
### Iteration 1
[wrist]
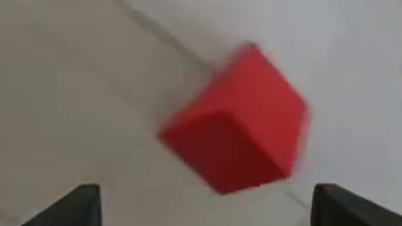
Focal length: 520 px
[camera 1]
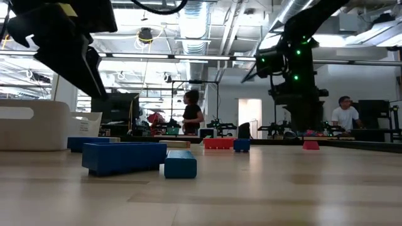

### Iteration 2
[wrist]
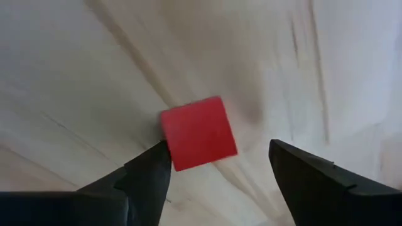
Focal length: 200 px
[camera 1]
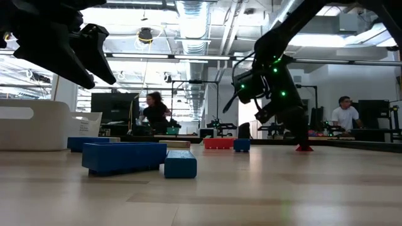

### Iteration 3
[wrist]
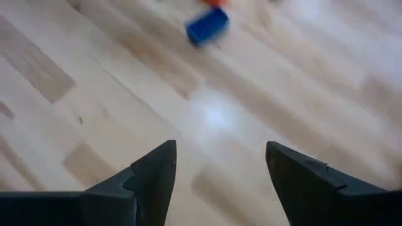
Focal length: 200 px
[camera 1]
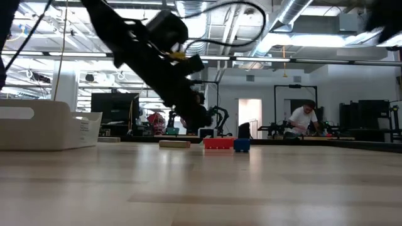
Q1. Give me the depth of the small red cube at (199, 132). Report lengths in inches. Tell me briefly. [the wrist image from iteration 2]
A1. From the lens, the small red cube at (199, 132) is about 4 in away.

